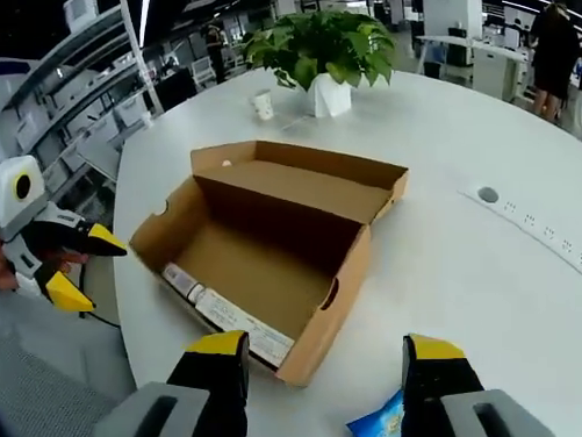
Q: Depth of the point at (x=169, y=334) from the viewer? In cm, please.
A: 28.4
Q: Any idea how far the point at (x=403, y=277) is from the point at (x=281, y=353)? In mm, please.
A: 170
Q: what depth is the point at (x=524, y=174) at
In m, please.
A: 0.309
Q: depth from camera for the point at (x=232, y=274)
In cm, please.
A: 32.6
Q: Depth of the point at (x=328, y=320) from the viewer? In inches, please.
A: 7.6
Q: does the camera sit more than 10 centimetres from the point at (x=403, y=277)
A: Yes.
